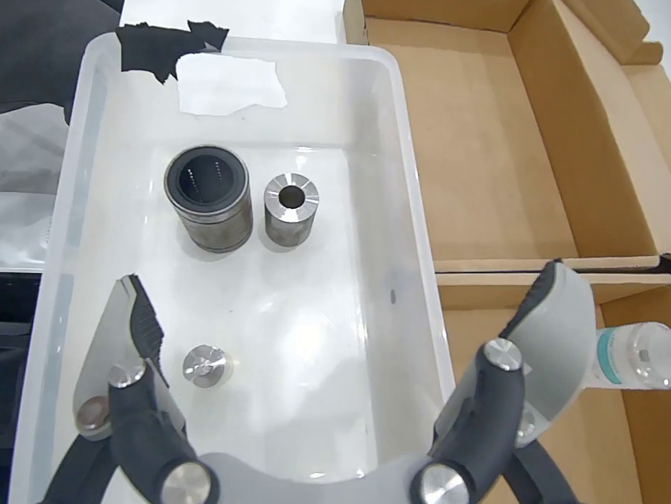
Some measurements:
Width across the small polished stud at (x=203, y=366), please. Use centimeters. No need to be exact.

The small polished stud at (x=203, y=366): about 3cm.

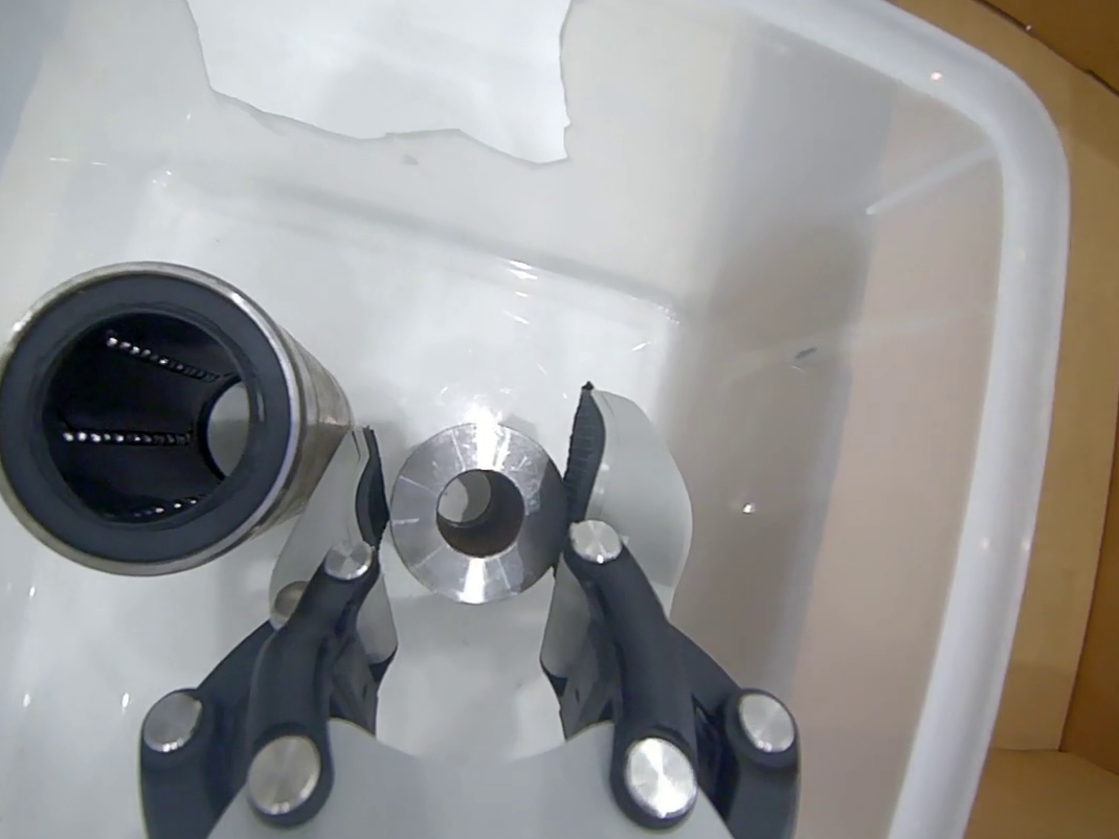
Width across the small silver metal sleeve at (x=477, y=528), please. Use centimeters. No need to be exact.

The small silver metal sleeve at (x=477, y=528): about 4cm.

